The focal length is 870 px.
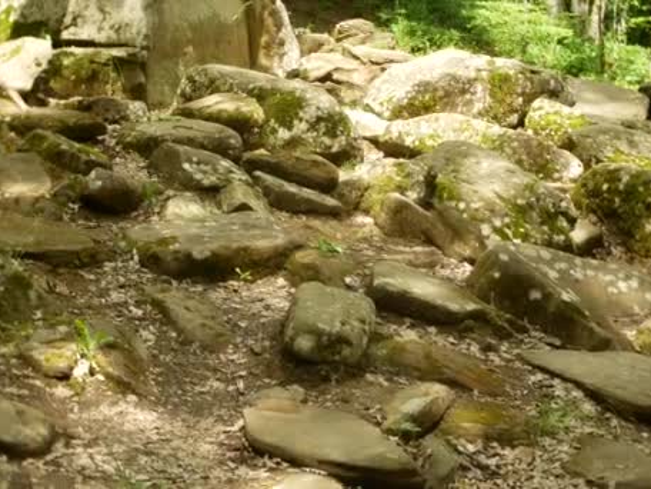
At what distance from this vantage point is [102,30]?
8.43m

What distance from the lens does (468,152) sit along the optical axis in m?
7.80

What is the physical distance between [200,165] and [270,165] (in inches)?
30.6

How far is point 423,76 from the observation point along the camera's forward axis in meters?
9.97

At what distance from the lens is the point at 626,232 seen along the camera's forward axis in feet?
25.5

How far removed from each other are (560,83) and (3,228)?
24.6 ft

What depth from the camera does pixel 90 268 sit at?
17.7 ft

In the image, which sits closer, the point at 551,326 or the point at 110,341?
the point at 110,341

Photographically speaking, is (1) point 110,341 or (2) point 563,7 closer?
(1) point 110,341

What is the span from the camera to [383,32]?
1442 centimetres

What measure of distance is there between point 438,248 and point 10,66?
421cm

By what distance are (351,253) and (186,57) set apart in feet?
12.2

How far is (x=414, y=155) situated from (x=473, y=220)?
6.16ft

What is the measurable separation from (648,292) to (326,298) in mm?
2969

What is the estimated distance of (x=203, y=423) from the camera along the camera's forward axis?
4225 mm

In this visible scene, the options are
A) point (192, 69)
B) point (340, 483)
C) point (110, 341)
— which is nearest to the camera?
point (340, 483)

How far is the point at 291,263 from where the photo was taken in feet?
19.2

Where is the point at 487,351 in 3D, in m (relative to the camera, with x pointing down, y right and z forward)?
(0.68, 1.03, 5.51)

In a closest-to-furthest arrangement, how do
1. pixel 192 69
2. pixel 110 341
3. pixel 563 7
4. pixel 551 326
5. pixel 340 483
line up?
pixel 340 483
pixel 110 341
pixel 551 326
pixel 192 69
pixel 563 7

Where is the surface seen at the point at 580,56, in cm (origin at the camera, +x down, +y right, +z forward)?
(-322, 437, 1478)

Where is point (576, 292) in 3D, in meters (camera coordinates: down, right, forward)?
(0.36, 1.87, 6.44)

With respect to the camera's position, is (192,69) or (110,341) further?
(192,69)

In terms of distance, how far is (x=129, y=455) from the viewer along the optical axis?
12.5 feet
